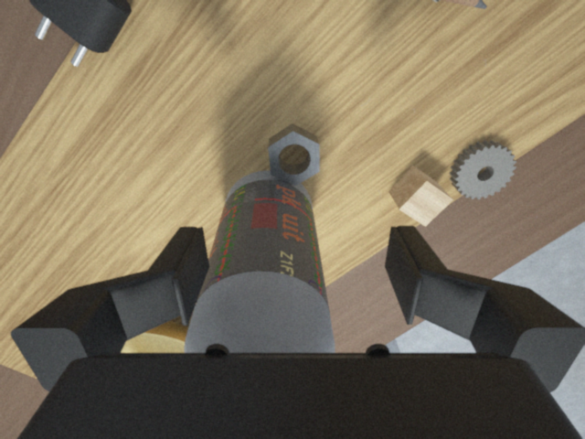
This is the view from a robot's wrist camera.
| measured depth of the nut at column 298, row 169 | 0.22 metres |
| viewer distance to the block at column 420, row 196 | 0.22 metres |
| the bottle at column 264, row 274 → the nut at column 298, row 169 length | 0.10 metres |
| which nearer point column 424, row 110 or the charger at column 84, row 22 | the charger at column 84, row 22 |
| distant one of the bottle at column 264, row 274, the gear at column 491, row 174 | the gear |
